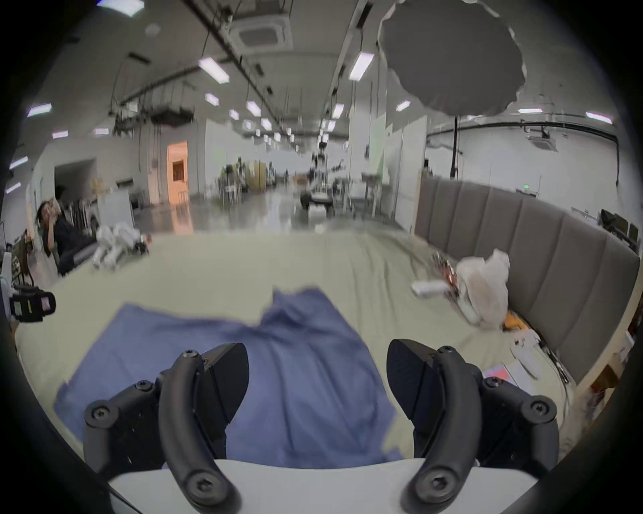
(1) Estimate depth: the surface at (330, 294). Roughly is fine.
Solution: Around 50 cm
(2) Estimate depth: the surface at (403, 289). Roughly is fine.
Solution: Around 53 cm
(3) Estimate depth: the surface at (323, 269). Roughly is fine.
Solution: Around 63 cm
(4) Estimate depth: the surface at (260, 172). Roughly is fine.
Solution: Around 642 cm
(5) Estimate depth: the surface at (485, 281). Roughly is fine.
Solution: Around 36 cm
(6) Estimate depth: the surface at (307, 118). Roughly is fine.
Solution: Around 596 cm
